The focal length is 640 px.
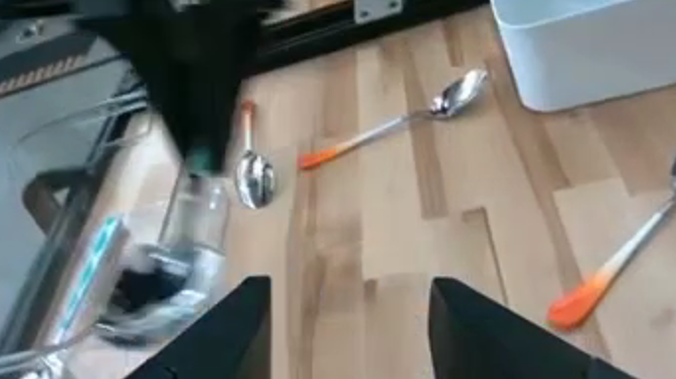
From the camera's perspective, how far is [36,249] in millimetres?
563

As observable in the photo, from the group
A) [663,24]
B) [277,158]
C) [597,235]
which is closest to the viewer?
[597,235]

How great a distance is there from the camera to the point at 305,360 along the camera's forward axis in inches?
15.69

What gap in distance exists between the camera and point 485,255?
0.415m

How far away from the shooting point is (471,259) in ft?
1.364

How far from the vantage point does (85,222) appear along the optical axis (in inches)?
23.17

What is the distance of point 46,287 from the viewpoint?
1.725 ft

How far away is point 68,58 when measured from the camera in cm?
348.0

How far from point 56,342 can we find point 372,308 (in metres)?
0.251

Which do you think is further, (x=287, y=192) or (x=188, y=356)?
(x=287, y=192)

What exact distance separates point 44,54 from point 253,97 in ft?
11.371

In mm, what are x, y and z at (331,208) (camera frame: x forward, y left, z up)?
(497, 7, -15)

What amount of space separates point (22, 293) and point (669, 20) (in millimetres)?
529

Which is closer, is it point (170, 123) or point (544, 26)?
point (170, 123)

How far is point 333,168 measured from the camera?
53.2 centimetres

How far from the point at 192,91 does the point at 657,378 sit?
26.2cm

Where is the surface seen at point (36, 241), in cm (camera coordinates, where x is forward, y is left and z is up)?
(57.2, 27.9, -4.8)

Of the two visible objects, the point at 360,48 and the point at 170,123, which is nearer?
the point at 170,123

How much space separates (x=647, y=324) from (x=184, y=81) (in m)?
0.267

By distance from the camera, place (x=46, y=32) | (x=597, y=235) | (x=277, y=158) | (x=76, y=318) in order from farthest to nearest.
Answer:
(x=46, y=32) > (x=277, y=158) > (x=76, y=318) > (x=597, y=235)

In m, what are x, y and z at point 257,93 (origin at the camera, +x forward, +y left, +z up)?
(0.668, 0.085, 0.100)

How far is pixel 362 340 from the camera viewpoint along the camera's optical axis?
39.6 cm

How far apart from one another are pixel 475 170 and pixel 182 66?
28.1cm
